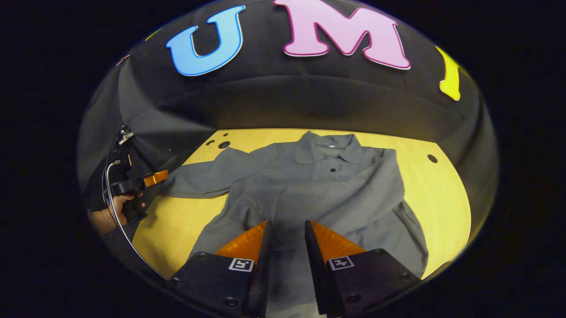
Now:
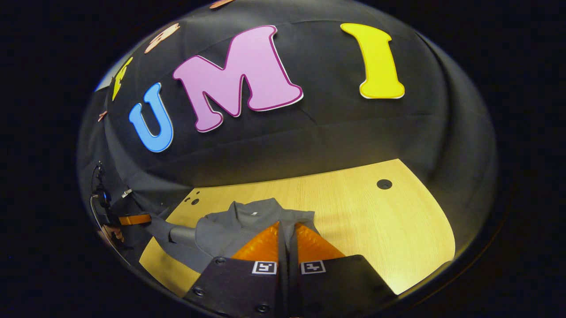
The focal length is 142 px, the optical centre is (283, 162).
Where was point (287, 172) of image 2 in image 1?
[357, 125]
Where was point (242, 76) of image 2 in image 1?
[366, 31]
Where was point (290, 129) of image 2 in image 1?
[386, 86]
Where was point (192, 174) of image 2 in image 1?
[234, 109]
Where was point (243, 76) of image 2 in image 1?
[367, 31]
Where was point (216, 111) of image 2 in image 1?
[323, 42]
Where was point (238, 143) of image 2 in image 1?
[330, 80]
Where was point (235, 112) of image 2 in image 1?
[347, 51]
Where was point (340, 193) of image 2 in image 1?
[405, 156]
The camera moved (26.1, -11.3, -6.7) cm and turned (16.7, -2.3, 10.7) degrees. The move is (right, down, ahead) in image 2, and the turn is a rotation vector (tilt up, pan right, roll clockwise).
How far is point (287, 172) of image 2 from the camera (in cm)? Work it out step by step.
Same point in image 1: (357, 125)
Lens distortion: too large to triangulate
Depth by eye ~ 55.1 cm
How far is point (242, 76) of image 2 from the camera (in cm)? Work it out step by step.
Same point in image 1: (366, 31)
Lens distortion: too large to triangulate
Depth by eye ~ 29.8 cm
